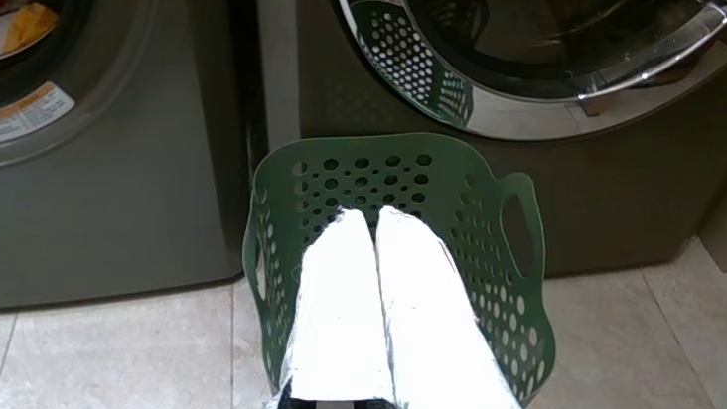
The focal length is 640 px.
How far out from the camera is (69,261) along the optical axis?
2.973 feet

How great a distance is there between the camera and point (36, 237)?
0.864 m

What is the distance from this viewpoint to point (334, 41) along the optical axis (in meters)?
0.724

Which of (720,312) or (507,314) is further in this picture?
(720,312)

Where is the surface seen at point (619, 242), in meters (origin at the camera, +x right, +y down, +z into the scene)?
(0.393, 0.061, 1.024)

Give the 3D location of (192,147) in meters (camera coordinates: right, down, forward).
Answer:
(-0.220, -0.073, 0.822)

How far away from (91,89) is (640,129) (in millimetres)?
676

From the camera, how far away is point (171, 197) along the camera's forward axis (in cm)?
86.7

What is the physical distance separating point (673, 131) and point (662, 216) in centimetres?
17.4

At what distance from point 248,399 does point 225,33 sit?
485mm

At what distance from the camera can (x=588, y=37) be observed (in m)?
0.765

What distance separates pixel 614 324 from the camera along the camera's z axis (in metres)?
1.017

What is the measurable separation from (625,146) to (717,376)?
388 mm

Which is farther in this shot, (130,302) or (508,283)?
(130,302)

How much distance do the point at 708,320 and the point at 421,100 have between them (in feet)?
2.036

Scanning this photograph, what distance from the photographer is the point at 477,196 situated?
0.808 m

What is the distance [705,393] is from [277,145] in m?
0.709

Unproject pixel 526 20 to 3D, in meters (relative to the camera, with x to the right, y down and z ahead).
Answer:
(0.177, -0.200, 0.738)

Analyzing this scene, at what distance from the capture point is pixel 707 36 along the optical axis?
76.4cm

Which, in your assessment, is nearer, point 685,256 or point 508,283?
point 508,283

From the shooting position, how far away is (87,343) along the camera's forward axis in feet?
3.058
